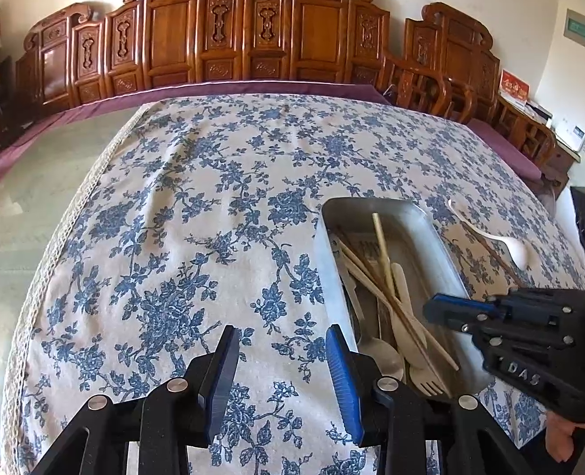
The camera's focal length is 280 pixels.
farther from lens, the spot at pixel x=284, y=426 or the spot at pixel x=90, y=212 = the spot at pixel x=90, y=212
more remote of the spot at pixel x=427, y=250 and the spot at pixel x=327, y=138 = the spot at pixel x=327, y=138
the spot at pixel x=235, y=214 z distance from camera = 0.32 meters
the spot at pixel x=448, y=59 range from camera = 1.11 meters
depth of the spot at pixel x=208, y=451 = 0.15 meters
